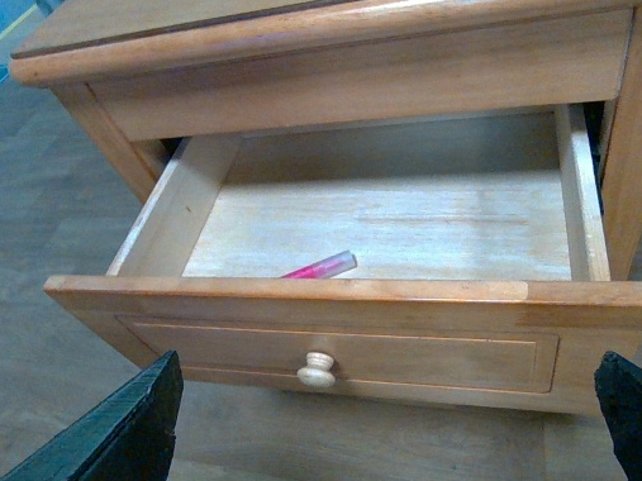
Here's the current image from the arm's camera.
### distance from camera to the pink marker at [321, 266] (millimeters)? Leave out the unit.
433

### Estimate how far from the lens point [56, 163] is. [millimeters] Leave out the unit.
1287

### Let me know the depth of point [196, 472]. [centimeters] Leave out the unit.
66.6

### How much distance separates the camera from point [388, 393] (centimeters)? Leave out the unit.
35.8

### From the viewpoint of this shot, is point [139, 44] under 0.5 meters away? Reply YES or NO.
YES.

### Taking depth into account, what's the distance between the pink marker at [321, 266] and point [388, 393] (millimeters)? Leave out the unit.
124

